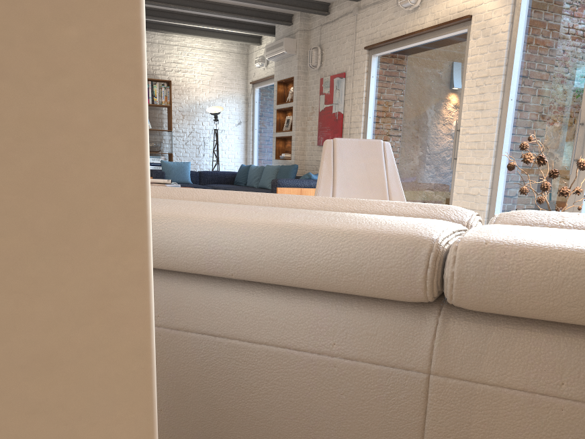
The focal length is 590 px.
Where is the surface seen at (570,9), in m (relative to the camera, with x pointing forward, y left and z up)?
(5.26, -2.33, 1.72)

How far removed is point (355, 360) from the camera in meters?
0.78

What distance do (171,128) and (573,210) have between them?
7917 mm

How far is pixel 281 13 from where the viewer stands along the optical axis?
9.68 meters

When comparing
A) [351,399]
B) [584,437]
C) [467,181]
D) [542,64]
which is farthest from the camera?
[467,181]

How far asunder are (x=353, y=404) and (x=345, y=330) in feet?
0.34

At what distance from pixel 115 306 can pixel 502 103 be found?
233 inches

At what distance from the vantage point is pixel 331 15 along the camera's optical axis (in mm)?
8986

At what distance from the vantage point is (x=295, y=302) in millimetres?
833

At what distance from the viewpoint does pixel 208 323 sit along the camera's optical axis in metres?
0.88

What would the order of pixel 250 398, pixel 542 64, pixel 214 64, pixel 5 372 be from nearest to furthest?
pixel 5 372
pixel 250 398
pixel 542 64
pixel 214 64

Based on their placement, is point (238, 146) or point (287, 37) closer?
point (287, 37)

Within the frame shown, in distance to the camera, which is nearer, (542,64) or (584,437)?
(584,437)

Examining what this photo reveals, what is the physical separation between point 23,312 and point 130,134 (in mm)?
143

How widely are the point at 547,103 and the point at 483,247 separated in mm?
5237

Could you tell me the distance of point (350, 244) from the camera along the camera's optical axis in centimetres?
77

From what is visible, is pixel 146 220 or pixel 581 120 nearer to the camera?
pixel 146 220

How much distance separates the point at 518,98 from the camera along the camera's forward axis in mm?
5744

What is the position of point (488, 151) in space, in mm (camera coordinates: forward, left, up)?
(5928, -1923, 648)

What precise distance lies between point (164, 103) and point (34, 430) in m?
11.3

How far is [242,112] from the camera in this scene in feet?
40.1

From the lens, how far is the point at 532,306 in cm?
67

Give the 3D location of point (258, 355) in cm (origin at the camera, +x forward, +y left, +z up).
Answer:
(84, 5, -20)
